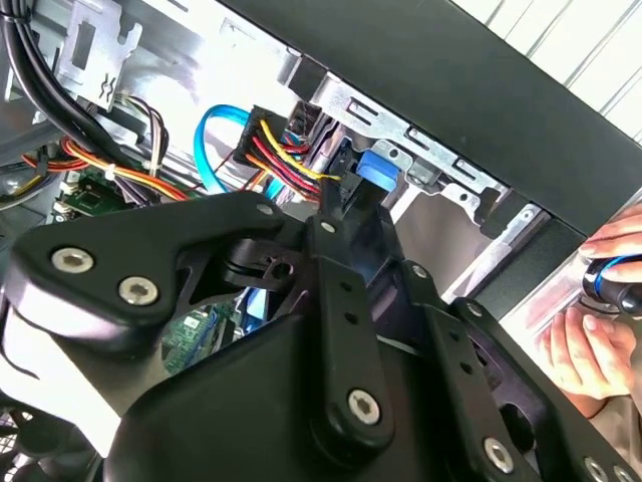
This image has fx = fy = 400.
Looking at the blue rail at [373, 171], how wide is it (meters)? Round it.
0.01
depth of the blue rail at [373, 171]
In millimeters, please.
155
